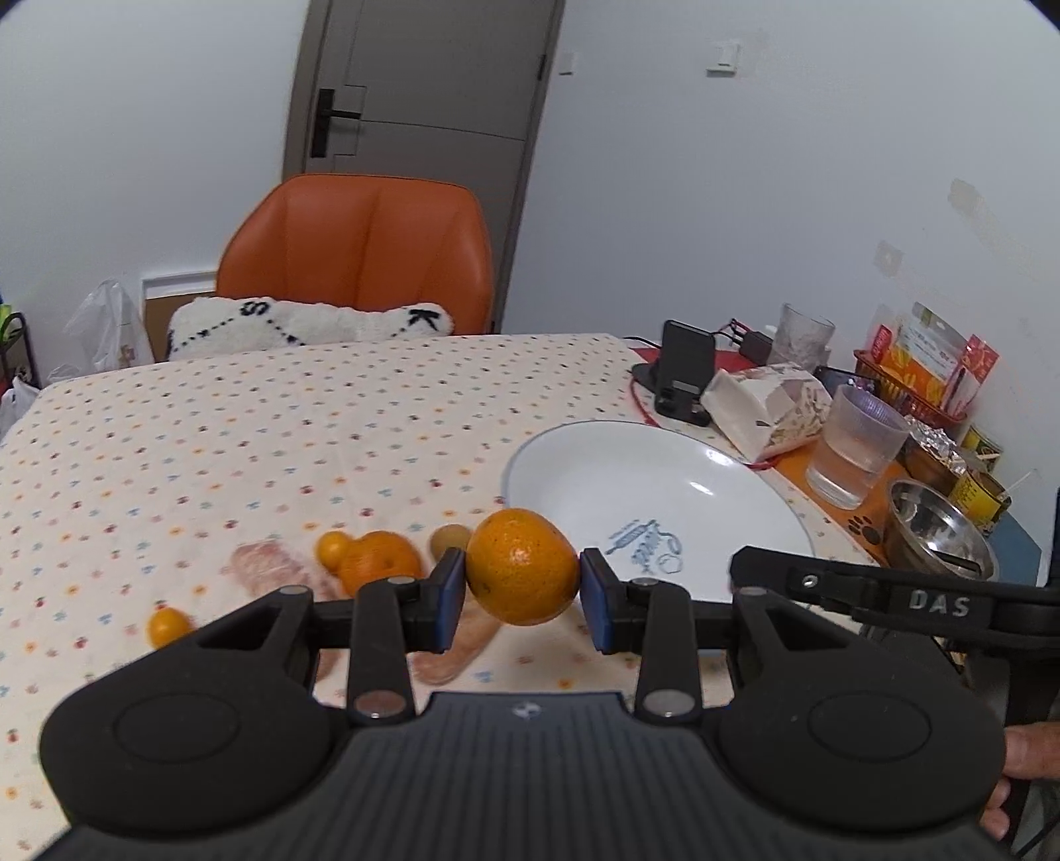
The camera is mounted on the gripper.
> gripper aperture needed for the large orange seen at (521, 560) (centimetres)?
3.5
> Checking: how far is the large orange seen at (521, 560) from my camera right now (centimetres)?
13.6
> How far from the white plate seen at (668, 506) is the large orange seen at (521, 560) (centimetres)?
23.4
